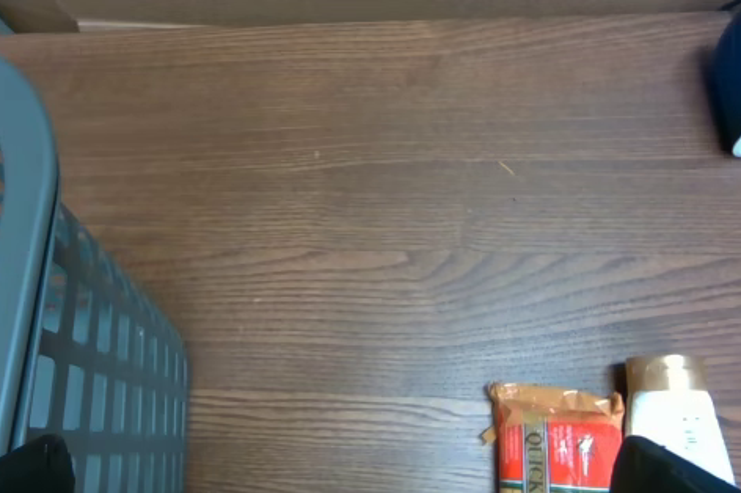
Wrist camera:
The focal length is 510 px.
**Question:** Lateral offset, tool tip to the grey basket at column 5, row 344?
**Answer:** It comes to 96mm to the left.

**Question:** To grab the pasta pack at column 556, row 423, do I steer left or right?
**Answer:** Confirmed: right.

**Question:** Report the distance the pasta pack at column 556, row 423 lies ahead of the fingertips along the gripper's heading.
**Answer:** Something like 209mm.

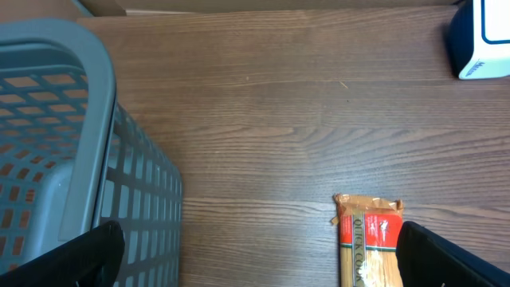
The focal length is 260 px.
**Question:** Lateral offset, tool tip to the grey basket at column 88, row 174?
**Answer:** It comes to 97mm to the left.

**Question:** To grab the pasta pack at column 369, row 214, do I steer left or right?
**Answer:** Confirmed: right.

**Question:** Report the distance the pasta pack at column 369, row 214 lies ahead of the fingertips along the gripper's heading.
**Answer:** Something like 208mm.

